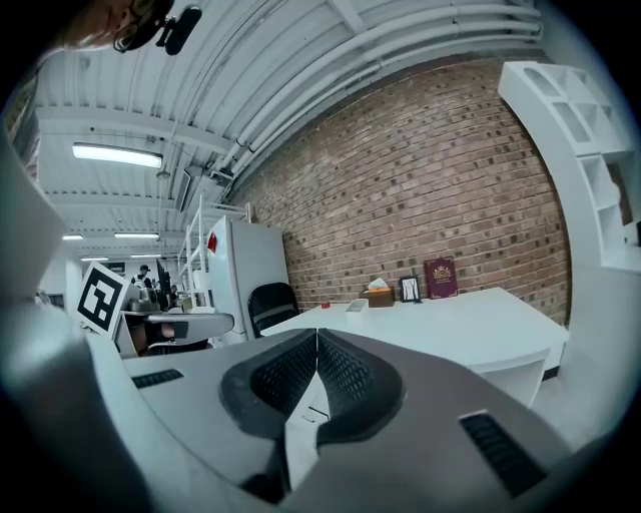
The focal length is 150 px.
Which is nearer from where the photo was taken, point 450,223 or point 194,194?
point 450,223

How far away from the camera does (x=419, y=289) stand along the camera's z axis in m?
0.790

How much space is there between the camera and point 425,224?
0.800 metres

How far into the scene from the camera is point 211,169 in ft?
5.953

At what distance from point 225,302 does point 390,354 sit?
4.099 feet

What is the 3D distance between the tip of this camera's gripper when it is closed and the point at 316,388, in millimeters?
331

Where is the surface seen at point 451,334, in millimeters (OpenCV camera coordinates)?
(428, 270, 374)

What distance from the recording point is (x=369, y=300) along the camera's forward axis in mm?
884

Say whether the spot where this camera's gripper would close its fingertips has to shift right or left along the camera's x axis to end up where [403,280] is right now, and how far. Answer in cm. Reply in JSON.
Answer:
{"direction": "right", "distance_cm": 51.3}

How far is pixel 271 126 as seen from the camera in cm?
126.3

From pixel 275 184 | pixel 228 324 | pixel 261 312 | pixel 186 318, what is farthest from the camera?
pixel 275 184

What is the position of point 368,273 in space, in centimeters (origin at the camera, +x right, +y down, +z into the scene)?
(32.5, 14.4, 101.7)

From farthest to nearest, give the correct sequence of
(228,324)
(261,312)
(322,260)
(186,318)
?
(322,260), (261,312), (228,324), (186,318)

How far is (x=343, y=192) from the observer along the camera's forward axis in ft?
3.687

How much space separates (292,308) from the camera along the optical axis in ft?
4.110

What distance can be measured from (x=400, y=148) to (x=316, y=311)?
1270 millimetres

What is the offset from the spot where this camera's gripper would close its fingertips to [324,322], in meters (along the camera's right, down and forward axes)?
(0.025, 0.331, 0.686)

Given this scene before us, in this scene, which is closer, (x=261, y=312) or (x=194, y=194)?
(x=261, y=312)

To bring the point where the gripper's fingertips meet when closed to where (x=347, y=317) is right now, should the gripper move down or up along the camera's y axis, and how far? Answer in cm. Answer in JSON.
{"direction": "down", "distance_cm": 27.3}

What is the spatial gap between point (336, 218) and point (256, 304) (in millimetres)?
862

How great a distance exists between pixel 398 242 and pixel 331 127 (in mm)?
1185

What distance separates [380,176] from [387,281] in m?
0.707

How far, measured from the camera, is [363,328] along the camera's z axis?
24.32 inches

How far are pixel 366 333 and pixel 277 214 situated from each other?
1402 millimetres

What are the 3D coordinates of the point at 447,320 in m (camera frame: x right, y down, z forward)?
(0.492, 0.266, 0.465)

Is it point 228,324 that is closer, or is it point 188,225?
point 228,324

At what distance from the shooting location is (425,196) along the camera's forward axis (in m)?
0.792
